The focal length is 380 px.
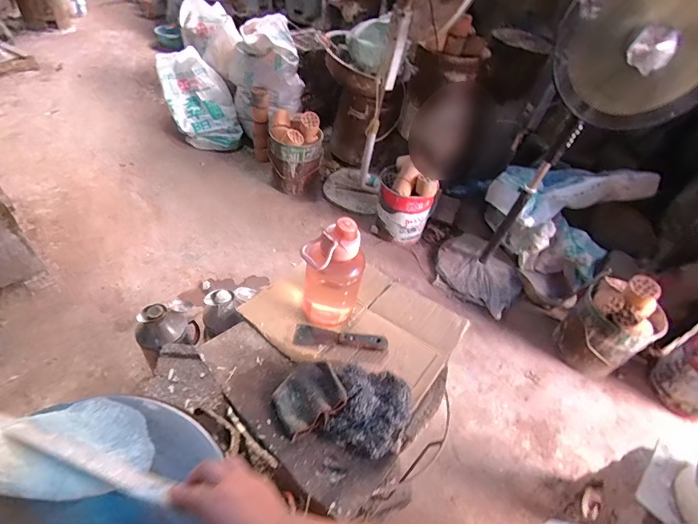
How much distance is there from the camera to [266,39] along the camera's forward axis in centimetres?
231.4

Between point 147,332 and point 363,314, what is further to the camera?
point 147,332

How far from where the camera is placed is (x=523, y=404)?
154.5 cm

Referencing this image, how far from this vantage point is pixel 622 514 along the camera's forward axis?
1.08 metres

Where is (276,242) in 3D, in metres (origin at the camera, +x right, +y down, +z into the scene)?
(-0.386, -0.105, 2.039)

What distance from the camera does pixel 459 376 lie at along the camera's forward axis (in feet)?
5.28

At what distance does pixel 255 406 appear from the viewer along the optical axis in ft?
2.16

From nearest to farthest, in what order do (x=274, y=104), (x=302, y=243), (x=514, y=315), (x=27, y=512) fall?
(x=27, y=512) < (x=514, y=315) < (x=302, y=243) < (x=274, y=104)

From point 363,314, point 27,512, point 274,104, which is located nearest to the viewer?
point 27,512

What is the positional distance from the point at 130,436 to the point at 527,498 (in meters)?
1.34

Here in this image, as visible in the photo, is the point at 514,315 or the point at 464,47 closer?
the point at 514,315

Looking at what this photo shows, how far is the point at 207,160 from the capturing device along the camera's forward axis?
2576 mm

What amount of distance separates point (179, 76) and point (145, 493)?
8.817ft

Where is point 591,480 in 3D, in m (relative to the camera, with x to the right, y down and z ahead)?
(0.804, 0.727, 1.275)

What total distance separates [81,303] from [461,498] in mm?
1644

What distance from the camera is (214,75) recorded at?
250.6cm

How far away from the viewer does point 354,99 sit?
2361 millimetres

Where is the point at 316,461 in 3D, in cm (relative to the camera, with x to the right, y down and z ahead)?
(-5.2, 32.2, 62.1)

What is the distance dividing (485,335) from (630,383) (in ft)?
2.03

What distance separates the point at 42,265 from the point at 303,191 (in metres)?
1.32

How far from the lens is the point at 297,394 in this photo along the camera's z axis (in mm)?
662

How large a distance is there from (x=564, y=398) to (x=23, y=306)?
2.26 metres

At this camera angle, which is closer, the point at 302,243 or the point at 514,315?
the point at 514,315
